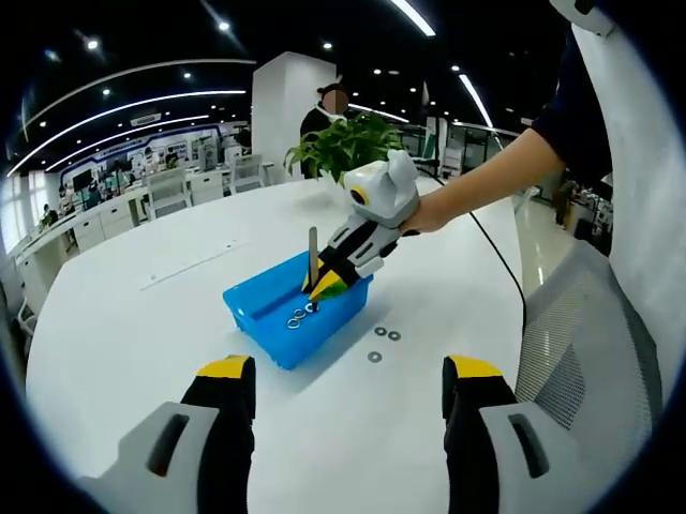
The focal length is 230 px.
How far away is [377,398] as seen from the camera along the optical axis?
19.1 centimetres

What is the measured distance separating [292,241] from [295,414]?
398mm

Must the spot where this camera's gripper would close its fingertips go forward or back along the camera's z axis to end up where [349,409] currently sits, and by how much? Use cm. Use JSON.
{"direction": "forward", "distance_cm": 6.6}

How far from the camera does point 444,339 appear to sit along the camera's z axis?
26.0 cm

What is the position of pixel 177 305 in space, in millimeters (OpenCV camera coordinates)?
(-279, 78, 288)

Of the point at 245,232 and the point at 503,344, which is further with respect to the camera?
the point at 245,232

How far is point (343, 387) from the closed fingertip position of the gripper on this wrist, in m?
0.116

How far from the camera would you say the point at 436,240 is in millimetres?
545

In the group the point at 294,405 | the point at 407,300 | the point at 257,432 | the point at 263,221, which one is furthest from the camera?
the point at 263,221

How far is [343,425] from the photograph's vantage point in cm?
16.5

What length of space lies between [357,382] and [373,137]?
0.662m

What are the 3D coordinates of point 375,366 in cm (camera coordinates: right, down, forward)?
(3.1, 12.0, 22.9)

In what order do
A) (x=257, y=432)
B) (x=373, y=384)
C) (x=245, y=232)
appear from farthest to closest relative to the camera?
1. (x=245, y=232)
2. (x=373, y=384)
3. (x=257, y=432)

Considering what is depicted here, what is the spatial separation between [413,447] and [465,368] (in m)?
0.124

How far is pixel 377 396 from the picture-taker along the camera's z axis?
0.637ft

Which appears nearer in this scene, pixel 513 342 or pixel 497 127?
pixel 513 342

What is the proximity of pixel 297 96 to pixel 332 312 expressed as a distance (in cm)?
349.9

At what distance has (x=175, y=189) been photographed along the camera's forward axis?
1.778 meters

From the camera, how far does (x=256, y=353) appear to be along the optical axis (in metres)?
0.234

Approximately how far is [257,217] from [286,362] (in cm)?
56.2

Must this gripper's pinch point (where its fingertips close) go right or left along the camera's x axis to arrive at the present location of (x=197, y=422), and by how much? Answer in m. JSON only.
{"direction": "left", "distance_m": 0.049}

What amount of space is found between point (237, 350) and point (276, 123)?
3.452 metres

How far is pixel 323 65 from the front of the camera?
2.673 m

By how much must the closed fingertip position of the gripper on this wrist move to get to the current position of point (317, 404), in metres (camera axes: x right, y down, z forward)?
(-0.032, 0.083, 0.069)

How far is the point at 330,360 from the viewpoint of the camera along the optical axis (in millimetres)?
236

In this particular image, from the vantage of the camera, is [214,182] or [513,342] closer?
[513,342]

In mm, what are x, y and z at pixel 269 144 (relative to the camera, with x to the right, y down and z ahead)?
(-1206, -1760, 3033)
